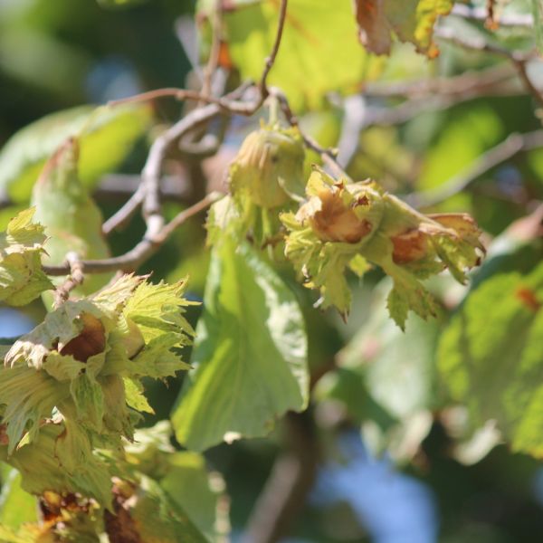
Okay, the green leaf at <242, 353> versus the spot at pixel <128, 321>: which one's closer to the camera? spot at pixel <128, 321>
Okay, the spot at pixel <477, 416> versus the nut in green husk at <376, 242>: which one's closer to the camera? nut in green husk at <376, 242>
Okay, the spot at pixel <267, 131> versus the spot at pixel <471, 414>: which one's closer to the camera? spot at pixel <267, 131>
